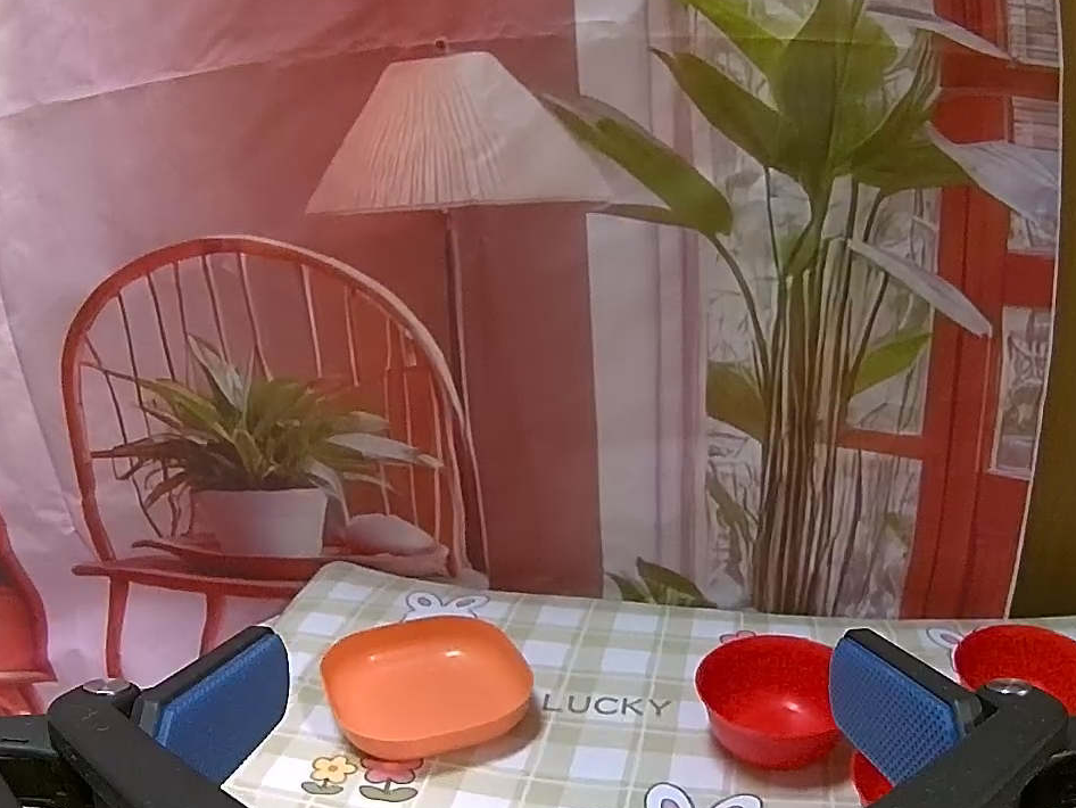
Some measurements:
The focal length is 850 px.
- object width the orange square plate at (427, 699): 0.148 m.
- depth at the checked tablecloth at (572, 805): 0.506 m.
- measured distance the checked tablecloth at (572, 805) to the orange square plate at (427, 699): 0.149 m.
- the orange square plate at (427, 699) depth: 0.604 m.
